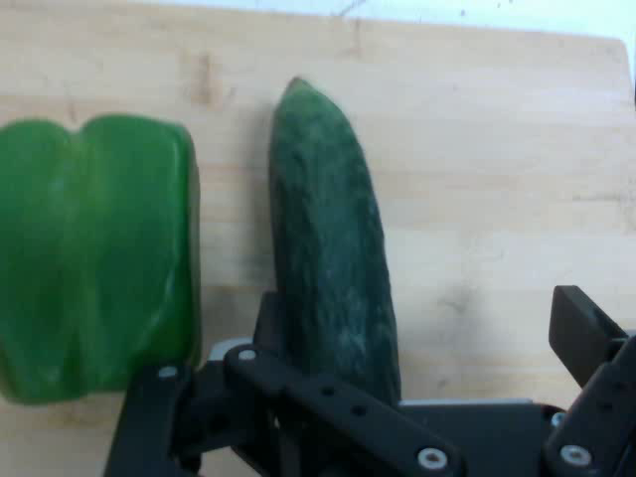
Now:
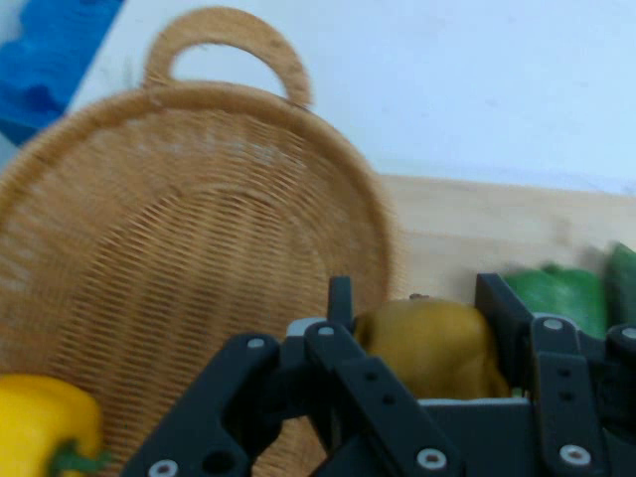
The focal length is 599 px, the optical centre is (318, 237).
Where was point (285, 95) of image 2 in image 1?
out of view
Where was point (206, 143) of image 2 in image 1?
out of view
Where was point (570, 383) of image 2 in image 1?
on the gripper
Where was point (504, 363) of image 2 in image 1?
moved
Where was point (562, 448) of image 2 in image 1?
on the gripper
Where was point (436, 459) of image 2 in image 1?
on the gripper
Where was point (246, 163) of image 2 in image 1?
out of view
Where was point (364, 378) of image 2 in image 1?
on the gripper
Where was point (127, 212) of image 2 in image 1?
out of view
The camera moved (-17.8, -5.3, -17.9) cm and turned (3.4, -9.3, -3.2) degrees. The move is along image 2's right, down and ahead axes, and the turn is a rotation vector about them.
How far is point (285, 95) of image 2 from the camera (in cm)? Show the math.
Match in image 1: out of view, so can't triangulate
Depth by eye ≈ 38.0 cm
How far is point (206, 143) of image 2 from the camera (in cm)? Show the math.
Match in image 1: out of view, so can't triangulate
Depth by eye ≈ 42.9 cm
